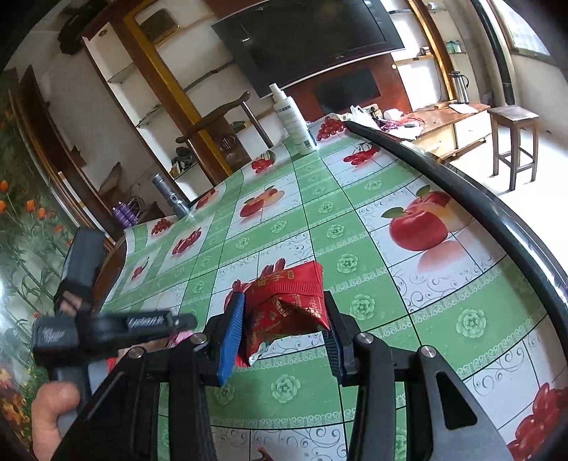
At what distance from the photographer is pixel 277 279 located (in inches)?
4.21

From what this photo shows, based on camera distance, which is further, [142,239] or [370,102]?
[370,102]

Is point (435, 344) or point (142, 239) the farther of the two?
point (142, 239)

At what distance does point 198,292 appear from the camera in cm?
27.3

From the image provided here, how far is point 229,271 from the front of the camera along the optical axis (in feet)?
0.90

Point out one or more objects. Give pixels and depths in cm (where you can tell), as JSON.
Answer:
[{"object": "crumpled red snack packet", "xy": [287, 298], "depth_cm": 9.6}, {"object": "white spray bottle", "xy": [292, 120], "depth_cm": 40.8}, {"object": "grey flashlight", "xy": [168, 195], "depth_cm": 57.0}, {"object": "wooden stool", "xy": [514, 141]}]

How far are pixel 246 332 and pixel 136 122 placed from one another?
1672 millimetres

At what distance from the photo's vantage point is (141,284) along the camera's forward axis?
412mm

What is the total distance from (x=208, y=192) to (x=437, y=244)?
59.0 centimetres

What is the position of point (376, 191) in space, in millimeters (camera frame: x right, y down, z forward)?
(116, -59, 243)

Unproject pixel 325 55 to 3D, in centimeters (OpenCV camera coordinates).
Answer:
(30.0, -124.5, 106.4)

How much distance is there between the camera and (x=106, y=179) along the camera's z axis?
4.500ft

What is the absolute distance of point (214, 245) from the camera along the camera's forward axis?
1.156 ft

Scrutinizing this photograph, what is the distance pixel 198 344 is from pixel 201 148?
1532mm

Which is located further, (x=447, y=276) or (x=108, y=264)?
(x=108, y=264)

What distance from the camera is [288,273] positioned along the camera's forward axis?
0.359 ft

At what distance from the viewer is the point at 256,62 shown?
1.06 m

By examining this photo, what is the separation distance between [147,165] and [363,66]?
186.9 cm
